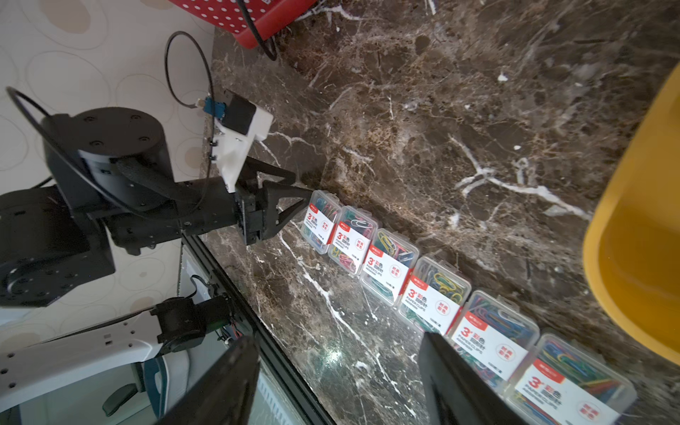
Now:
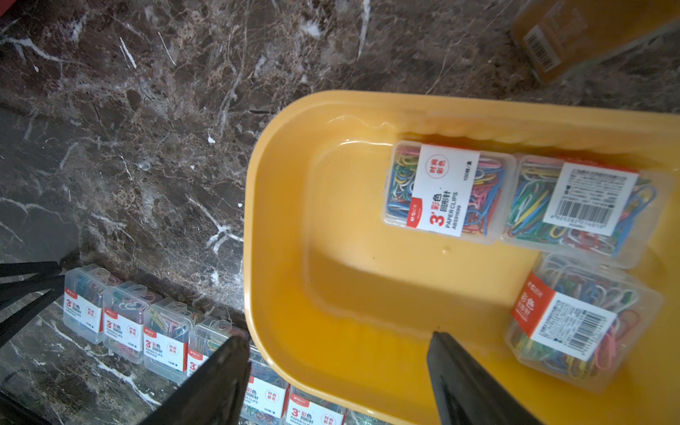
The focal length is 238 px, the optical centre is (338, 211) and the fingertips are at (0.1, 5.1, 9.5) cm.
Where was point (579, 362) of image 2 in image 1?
out of view
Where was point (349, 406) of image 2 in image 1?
out of view
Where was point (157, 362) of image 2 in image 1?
[374, 280]
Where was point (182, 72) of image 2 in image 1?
[490, 10]
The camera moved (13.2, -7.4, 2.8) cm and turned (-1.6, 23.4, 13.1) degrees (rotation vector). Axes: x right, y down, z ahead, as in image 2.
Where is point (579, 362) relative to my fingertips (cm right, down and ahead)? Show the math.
In image 1: out of view, so can't triangulate
Depth by eye: about 14.8 cm
Right of the camera: about 15.0 cm
Down from the camera: about 8.9 cm
Offset = (right, down, depth) - fingertips = (15.0, 8.9, 14.8) - (0.1, 5.1, 9.5) = (14.9, 3.8, 5.3) cm
Is that point where the fingertips would close? no
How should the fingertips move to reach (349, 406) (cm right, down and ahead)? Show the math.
In image 1: out of view, so can't triangulate
Depth by eye: about 14.2 cm
Right of the camera: about 0.6 cm
Down from the camera: about 10.9 cm
Offset = (right, down, depth) - fingertips = (0.6, 10.9, 14.2) - (0.1, 5.1, 9.5) = (0.5, 5.8, 4.7) cm
Is that point where the fingertips would close? no
